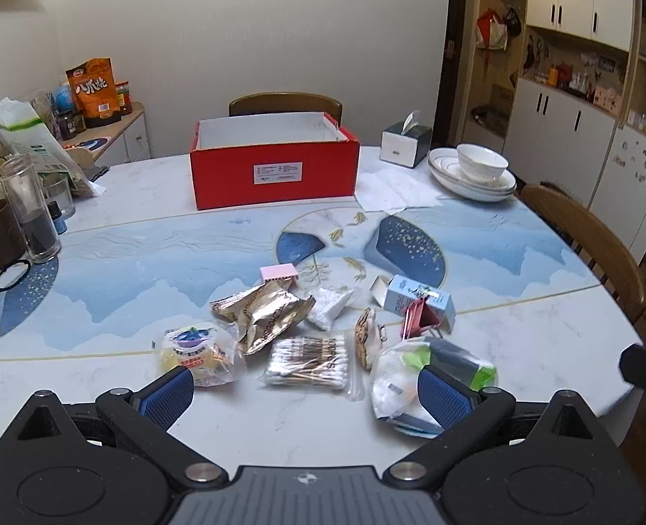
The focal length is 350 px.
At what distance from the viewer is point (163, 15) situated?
3.272ft

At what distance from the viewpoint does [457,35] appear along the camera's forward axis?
2.642 meters

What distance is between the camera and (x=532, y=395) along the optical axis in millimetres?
312

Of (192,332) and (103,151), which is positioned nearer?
(192,332)

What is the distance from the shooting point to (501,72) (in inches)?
96.26

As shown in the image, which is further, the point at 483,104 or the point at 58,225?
the point at 483,104

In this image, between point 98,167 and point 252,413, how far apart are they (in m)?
0.760

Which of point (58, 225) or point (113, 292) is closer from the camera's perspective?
point (113, 292)

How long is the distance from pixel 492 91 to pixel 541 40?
0.716 meters

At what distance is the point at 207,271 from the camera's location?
1.467ft

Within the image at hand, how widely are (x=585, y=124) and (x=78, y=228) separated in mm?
2608

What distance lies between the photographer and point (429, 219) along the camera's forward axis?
59.2 cm

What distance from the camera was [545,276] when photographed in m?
0.486

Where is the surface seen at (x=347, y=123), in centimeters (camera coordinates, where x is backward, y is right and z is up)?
(-146.4, 11.0, 61.8)

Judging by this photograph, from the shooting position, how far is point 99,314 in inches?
14.46

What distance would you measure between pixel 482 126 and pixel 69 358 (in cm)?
333.1

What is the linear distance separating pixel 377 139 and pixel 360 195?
1025mm

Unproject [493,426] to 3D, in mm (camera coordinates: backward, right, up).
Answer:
(-74, 44, -41)

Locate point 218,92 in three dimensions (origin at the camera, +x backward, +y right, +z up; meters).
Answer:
(-1.259, -0.413, 0.699)

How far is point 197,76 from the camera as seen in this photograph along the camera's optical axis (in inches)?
46.98

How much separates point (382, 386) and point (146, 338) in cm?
25.8

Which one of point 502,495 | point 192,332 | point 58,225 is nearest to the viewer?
point 502,495

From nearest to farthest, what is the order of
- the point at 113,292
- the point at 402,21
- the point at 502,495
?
the point at 502,495
the point at 113,292
the point at 402,21
